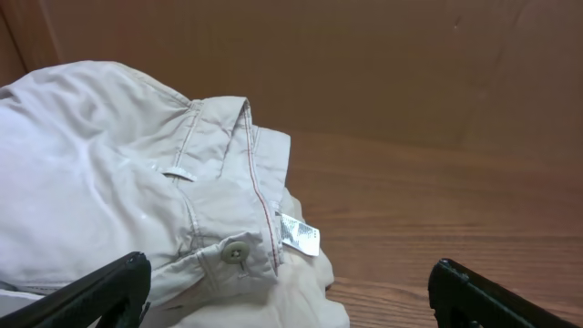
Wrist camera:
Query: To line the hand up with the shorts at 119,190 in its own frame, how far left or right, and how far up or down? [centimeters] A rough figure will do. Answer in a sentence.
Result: Aligning the claw with the shorts at 119,190 in the tool frame takes 11 centimeters left and 3 centimeters down.
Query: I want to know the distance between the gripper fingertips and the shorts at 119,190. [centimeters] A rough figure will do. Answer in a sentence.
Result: The separation between the fingertips and the shorts at 119,190 measures 15 centimeters.
